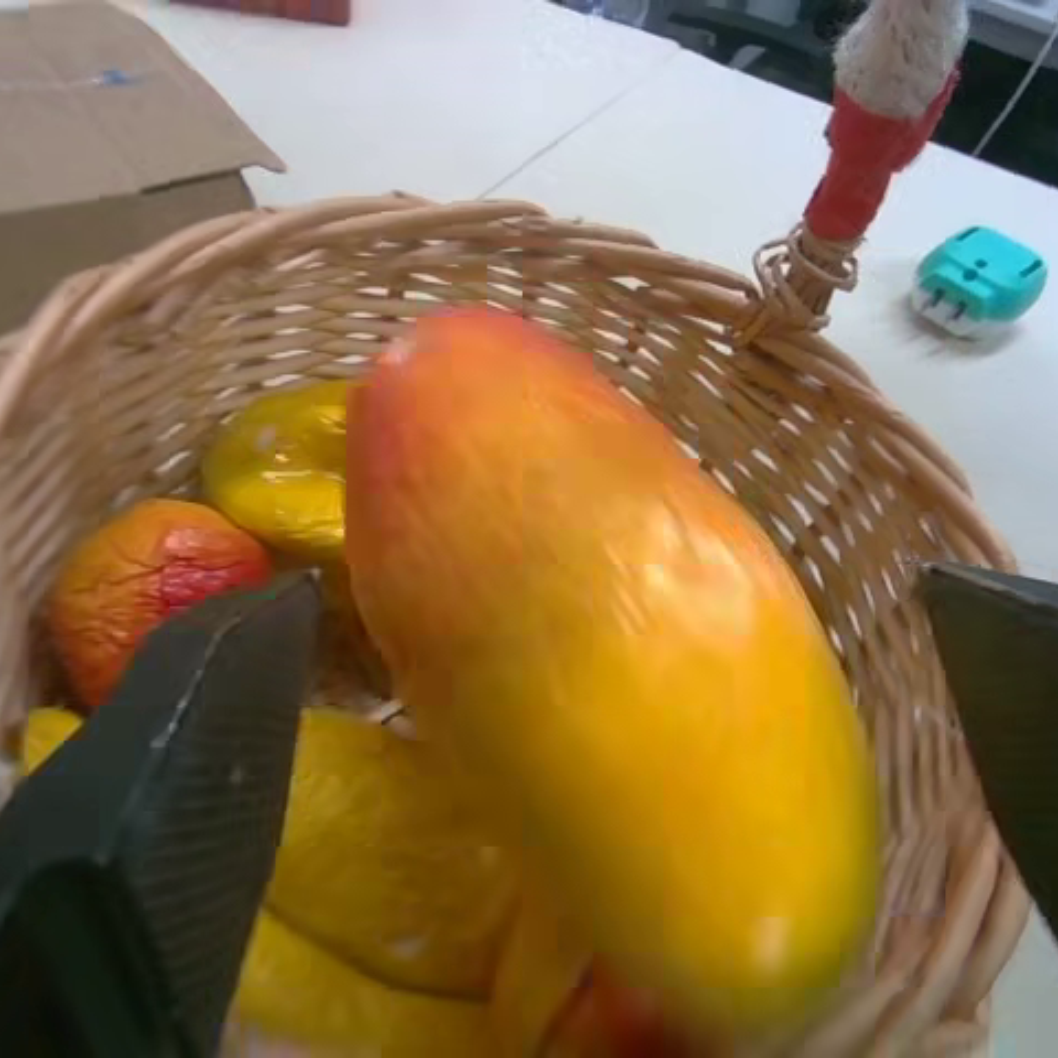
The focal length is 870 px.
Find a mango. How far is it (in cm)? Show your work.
Pixel: (598, 638)
Edge pixels: (377, 366), (855, 961)
Size in the image = sqrt((855 - 377)^2 + (961 - 366)^2) = 763 px
Actual size ≈ 9.3 cm
Distance from the camera = focal length * actual size / size in the image = 870 * 9.3 / 763 = 10.6 cm
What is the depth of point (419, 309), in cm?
22.8
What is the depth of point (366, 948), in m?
0.148
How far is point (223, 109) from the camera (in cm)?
36.8
